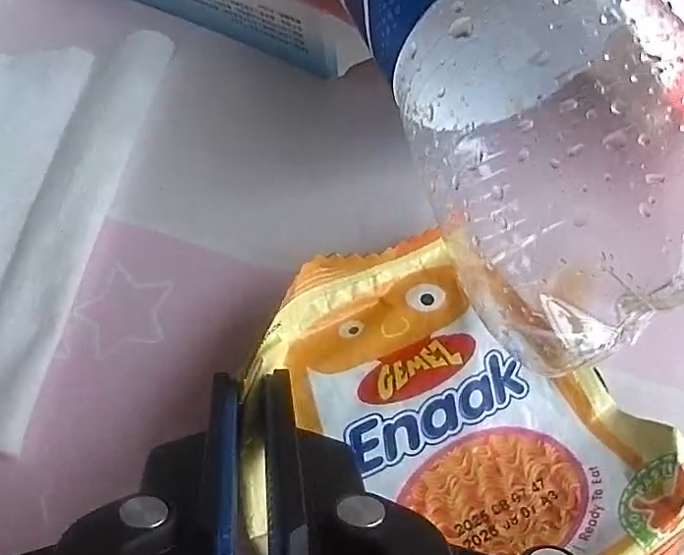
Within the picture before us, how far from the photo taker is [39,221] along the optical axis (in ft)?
0.656

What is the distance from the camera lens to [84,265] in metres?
0.192

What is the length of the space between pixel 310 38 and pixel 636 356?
0.558 ft

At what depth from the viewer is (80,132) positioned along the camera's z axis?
8.76 inches

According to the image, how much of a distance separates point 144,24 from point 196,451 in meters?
0.233

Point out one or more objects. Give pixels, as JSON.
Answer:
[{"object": "yellow snack packet", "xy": [489, 447]}]

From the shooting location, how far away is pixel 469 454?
14.0 cm

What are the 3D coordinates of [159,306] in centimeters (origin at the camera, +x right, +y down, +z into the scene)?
(-5.7, 1.0, 18.5)

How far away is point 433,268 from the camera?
156 mm

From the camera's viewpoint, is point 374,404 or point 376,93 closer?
point 374,404

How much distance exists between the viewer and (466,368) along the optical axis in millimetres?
148

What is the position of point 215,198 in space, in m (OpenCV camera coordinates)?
(-0.044, -0.027, 0.207)

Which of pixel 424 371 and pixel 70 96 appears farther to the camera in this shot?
pixel 70 96

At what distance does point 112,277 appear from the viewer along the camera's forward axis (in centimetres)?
19.0

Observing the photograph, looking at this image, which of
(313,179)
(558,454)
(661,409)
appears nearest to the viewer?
(558,454)

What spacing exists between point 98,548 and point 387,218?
15.5cm

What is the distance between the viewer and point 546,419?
0.474ft

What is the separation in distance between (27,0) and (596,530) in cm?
34.3
